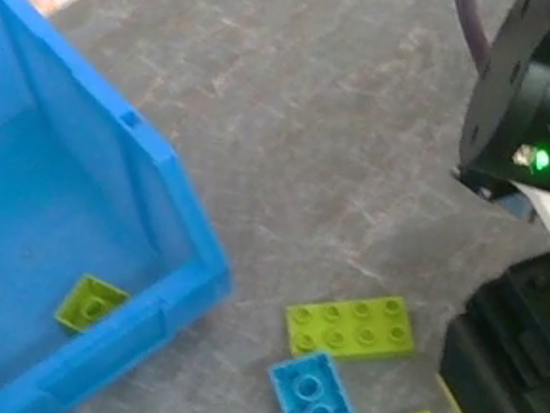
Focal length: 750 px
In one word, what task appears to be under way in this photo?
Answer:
Sorting
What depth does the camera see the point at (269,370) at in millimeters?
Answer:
approximately 380 mm
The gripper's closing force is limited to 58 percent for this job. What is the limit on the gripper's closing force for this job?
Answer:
The gripper's closing force is limited to 58 percent.
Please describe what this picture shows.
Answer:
Green and blue toy bricks lie on a mottled grey surface beside a blue plastic bin that holds another green brick, with black equipment visible at the right edge.
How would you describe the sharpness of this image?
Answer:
Slightly soft and blurry
